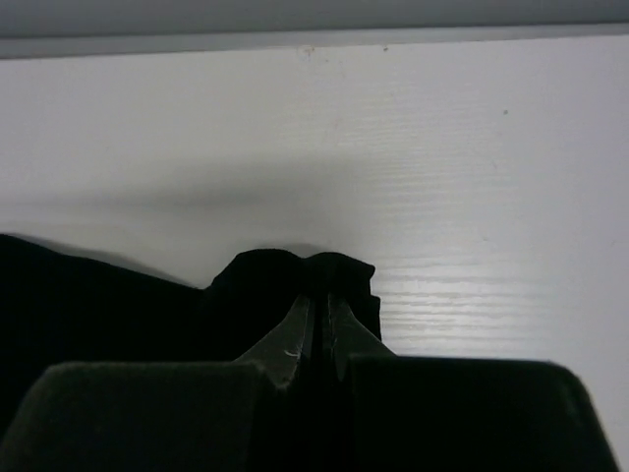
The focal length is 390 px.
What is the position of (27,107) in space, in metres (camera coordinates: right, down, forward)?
(-0.147, -0.066, 0.192)

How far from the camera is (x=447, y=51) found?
7.50 inches

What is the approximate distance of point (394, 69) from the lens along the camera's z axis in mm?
190

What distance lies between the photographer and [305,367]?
0.077m

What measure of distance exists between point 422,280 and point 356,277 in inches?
1.23

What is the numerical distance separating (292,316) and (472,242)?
0.109 m

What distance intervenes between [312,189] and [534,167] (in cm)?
10.7

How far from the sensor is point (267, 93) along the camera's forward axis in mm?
190

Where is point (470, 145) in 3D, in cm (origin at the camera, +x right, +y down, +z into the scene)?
(7.3, -4.5, 18.6)

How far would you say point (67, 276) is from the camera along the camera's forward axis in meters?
0.177

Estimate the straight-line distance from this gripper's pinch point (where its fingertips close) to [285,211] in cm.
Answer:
5.3

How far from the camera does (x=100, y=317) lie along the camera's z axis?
0.174 meters

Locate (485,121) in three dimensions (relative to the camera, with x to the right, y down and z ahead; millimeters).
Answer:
(81, -57, 187)

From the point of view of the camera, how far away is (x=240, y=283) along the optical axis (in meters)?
0.171

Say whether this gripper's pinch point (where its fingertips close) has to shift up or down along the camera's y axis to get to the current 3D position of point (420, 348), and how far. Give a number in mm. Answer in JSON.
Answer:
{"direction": "down", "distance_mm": 28}

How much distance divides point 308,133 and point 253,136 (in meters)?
0.027

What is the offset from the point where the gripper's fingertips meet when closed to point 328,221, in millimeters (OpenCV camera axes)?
(6, -31, 35)

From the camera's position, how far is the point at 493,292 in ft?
0.590

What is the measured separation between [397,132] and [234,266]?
0.330ft

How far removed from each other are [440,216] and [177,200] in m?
0.127

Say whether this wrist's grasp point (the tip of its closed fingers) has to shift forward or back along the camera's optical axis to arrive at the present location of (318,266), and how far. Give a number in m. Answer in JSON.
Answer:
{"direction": "forward", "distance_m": 0.026}

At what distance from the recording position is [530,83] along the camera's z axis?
0.188 m
